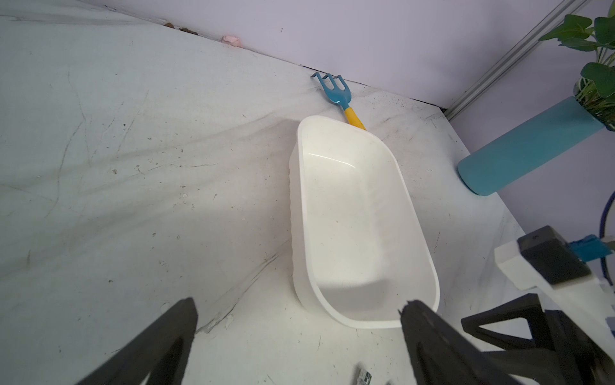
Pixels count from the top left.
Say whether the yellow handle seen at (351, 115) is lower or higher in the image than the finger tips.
The yellow handle seen at (351, 115) is higher in the image.
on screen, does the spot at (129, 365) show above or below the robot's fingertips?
In the photo, the spot at (129, 365) is below the robot's fingertips.
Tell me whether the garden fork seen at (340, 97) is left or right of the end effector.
Right, as far as I can tell.
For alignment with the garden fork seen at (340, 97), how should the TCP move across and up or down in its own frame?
The gripper should go 3.1 in to the right and 1.8 in up.
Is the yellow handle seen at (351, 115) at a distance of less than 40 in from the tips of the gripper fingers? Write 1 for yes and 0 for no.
1
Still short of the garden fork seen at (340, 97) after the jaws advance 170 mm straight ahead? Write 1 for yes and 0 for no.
1
